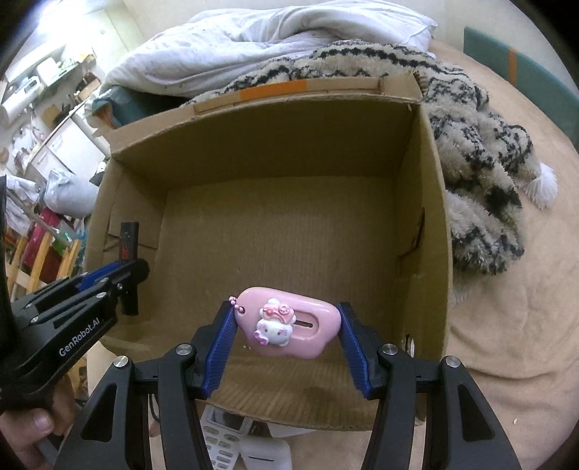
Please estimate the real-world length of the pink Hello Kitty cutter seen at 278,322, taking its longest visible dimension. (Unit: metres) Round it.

It's about 0.05 m long.

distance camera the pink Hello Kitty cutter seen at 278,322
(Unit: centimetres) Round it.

I'd estimate 10 cm.

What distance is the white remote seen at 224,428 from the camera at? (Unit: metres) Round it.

The white remote seen at 224,428 sits about 0.14 m away.

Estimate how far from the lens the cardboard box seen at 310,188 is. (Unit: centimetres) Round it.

21 cm or so.

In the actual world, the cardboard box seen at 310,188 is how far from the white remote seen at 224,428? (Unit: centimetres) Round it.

Estimated: 24 cm.

